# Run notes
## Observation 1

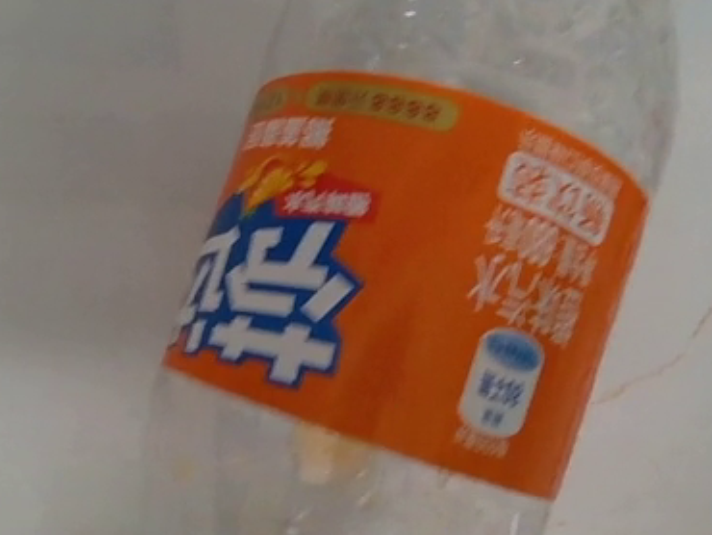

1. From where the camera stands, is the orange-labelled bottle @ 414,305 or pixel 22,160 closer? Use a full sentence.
Out of the orange-labelled bottle @ 414,305 and pixel 22,160, closest to the camera is the orange-labelled bottle @ 414,305.
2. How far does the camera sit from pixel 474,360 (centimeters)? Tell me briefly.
The depth of pixel 474,360 is 10.0cm.
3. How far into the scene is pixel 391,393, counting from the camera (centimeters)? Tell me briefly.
Along the camera's viewing axis, pixel 391,393 is 9.9cm out.
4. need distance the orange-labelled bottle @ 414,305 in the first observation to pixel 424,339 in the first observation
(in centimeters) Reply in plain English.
Straight-line distance, the orange-labelled bottle @ 414,305 in the first observation to pixel 424,339 in the first observation: 0.5cm.
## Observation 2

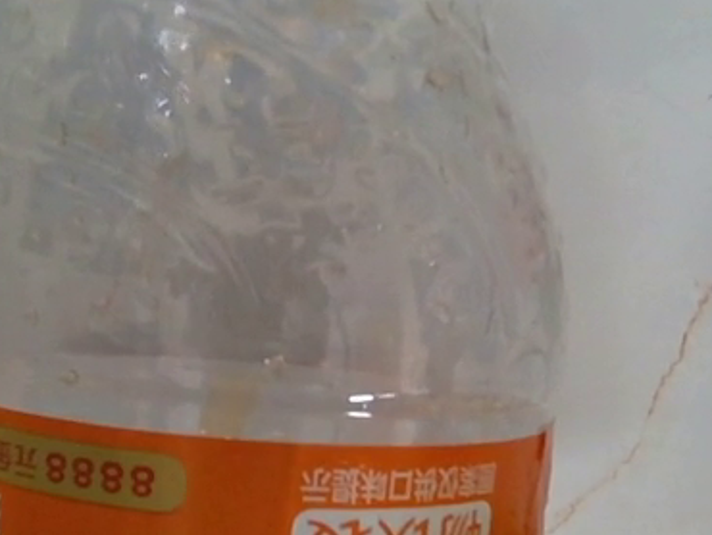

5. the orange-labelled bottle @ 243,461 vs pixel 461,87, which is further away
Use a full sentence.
Comparing pixel 461,87 and the orange-labelled bottle @ 243,461, the more distant object is pixel 461,87.
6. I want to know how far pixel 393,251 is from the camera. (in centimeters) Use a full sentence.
Seen from the camera, pixel 393,251 lies at a depth of 12.6cm.
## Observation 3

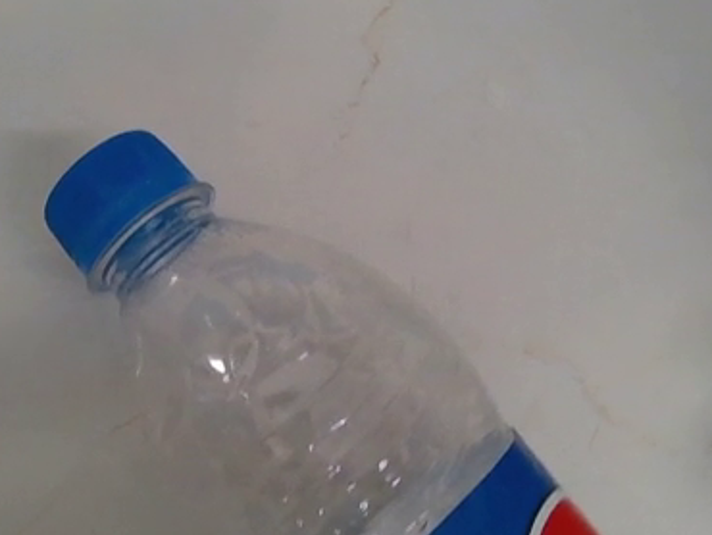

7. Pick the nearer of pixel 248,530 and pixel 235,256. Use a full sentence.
The nearer to the camera, of pixel 248,530 and pixel 235,256, is pixel 248,530.
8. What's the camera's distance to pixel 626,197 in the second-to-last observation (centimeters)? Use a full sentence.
Pixel 626,197 in the second-to-last observation appears at a camera distance of 13.7cm.
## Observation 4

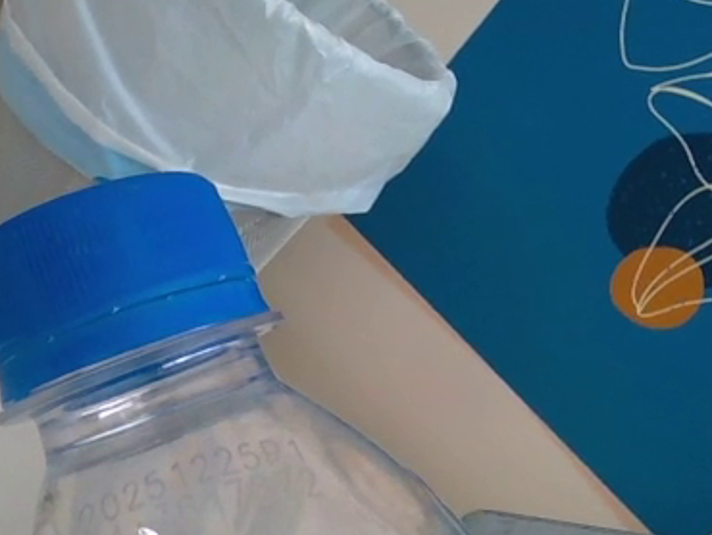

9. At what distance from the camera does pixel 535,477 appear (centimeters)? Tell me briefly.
Measured from the camera, pixel 535,477 is 61.8cm away.
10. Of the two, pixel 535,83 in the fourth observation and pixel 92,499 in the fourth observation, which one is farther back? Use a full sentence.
As for pixel 535,83 in the fourth observation and pixel 92,499 in the fourth observation, the farther away is pixel 535,83 in the fourth observation.
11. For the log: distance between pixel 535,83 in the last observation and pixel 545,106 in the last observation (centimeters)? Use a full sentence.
Pixel 535,83 in the last observation and pixel 545,106 in the last observation sit about 1.8cm from each other.
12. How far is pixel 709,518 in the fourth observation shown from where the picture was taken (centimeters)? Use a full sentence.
The camera is separated from pixel 709,518 in the fourth observation shown by 57.3cm.
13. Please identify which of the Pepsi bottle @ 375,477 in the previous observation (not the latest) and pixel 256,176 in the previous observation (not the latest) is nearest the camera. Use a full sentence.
Of the Pepsi bottle @ 375,477 in the previous observation (not the latest) and pixel 256,176 in the previous observation (not the latest), the lower depth value goes to the Pepsi bottle @ 375,477 in the previous observation (not the latest).
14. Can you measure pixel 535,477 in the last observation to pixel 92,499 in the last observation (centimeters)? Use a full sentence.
Pixel 535,477 in the last observation and pixel 92,499 in the last observation are 59.8cm apart.
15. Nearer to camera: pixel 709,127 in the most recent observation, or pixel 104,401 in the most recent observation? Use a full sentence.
Of pixel 709,127 in the most recent observation and pixel 104,401 in the most recent observation, nearest the camera position is pixel 104,401 in the most recent observation.
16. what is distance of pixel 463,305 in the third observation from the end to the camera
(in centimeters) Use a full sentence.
The camera is separated from pixel 463,305 in the third observation from the end by 12.9cm.
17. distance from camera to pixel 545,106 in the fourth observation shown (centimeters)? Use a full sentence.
As far as I can tell, pixel 545,106 in the fourth observation shown is 58.3cm from the camera.
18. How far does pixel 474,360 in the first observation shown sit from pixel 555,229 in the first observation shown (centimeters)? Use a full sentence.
The estimated distance from pixel 474,360 in the first observation shown to pixel 555,229 in the first observation shown is 2.1cm.
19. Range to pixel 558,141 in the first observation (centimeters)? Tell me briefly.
The depth of pixel 558,141 in the first observation is 10.8cm.
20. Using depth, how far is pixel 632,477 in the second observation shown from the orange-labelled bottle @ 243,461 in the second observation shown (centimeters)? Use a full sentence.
The orange-labelled bottle @ 243,461 in the second observation shown lies at a distance from pixel 632,477 in the second observation shown of about 9.9cm.
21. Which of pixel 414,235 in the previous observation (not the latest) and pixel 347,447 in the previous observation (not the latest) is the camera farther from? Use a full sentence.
For pixel 414,235 in the previous observation (not the latest) versus pixel 347,447 in the previous observation (not the latest), the deeper object is pixel 414,235 in the previous observation (not the latest).
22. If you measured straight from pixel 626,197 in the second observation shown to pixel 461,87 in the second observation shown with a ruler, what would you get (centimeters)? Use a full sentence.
As the crow flies, pixel 626,197 in the second observation shown to pixel 461,87 in the second observation shown is 3.5cm.
